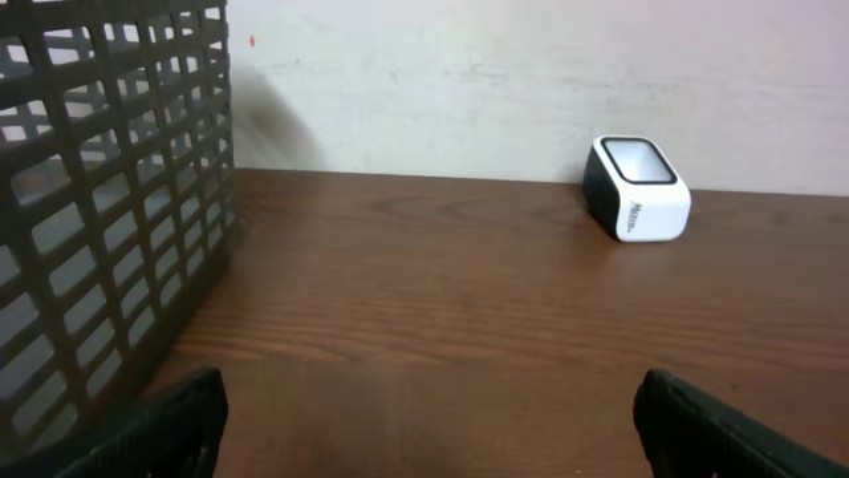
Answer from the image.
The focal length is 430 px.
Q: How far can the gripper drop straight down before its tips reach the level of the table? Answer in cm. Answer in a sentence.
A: I'd estimate 17.0 cm.
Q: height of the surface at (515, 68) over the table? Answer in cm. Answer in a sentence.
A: Its height is 15.3 cm.
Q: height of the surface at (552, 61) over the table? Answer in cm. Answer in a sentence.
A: Its height is 16.4 cm.
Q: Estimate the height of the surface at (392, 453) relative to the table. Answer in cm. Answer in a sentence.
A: Its height is 0.0 cm.
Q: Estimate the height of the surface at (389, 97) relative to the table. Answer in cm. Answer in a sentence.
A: It's 10.8 cm up.
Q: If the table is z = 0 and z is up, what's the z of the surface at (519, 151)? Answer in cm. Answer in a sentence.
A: Its height is 4.4 cm.
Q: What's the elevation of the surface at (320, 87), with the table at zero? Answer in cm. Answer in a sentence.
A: It's 11.6 cm up.
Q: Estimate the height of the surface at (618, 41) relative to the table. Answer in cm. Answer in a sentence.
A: Its height is 19.2 cm.
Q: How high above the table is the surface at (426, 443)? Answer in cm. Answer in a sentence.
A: Its height is 0.0 cm.
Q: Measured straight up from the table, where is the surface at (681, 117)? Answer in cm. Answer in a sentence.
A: It's 10.3 cm up.
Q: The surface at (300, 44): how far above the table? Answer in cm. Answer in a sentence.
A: Its height is 16.7 cm.
